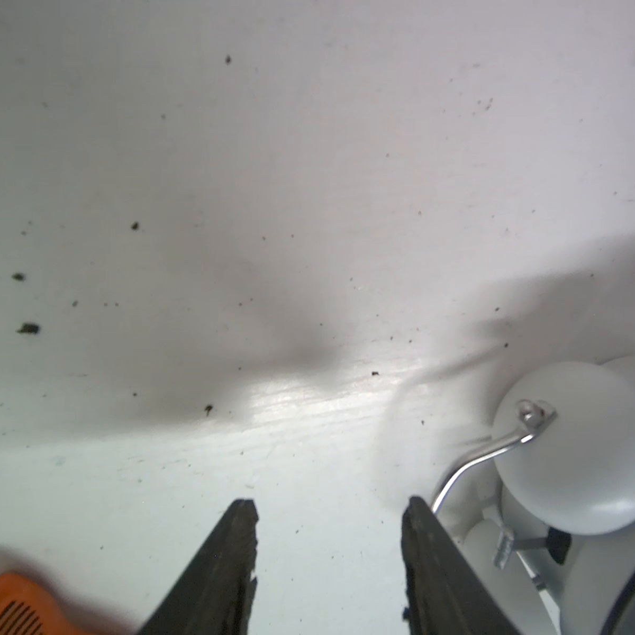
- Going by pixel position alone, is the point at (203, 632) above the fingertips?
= no
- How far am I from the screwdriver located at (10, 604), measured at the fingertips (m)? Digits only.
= 0.102
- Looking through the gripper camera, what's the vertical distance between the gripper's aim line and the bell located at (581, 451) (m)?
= up: 0.008
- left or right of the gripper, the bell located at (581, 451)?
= right
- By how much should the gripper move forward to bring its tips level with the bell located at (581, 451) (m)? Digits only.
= 0.013
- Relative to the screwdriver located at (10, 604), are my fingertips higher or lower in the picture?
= higher
